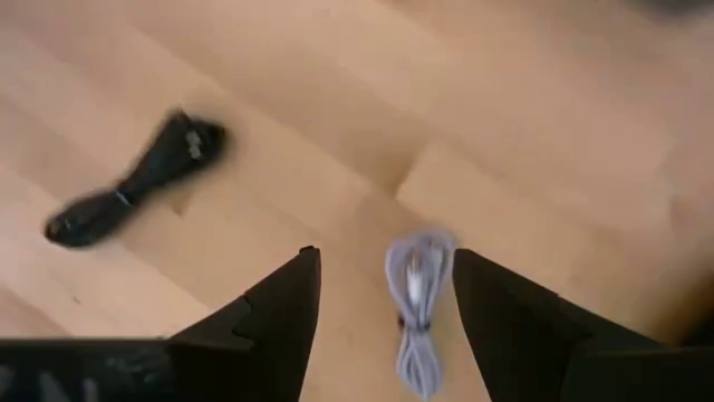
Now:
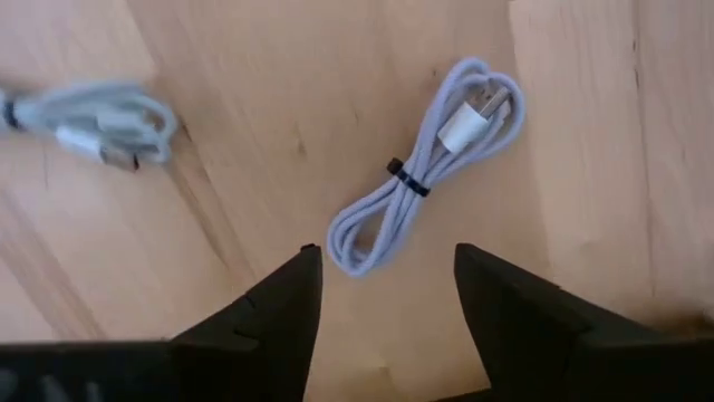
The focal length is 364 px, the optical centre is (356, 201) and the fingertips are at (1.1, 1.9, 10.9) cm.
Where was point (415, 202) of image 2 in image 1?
[425, 338]
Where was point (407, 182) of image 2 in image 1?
[412, 329]
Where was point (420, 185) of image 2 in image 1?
[420, 326]
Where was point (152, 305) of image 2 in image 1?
out of view
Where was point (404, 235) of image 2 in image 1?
[436, 363]
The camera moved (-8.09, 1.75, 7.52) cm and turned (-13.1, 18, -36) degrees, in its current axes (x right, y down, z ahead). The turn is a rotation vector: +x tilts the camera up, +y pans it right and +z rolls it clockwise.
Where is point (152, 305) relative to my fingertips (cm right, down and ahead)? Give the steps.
Same point in image 1: out of view, so can't triangulate
Estimated depth ≈ 19.2 cm
Right of the camera = (x − centre x) × depth / focal length = (152 − 356) × 19.2 / 364 = -10.8 cm
Down from the camera = (y − centre y) × depth / focal length = (305 − 201) × 19.2 / 364 = 5.5 cm
Offset = (right, down, depth) − fingertips = (-10.8, 5.5, 19.2) − (1.1, 1.9, 10.9) = (-11.9, 3.6, 8.3) cm
Would the fingertips close on that exact spot? no
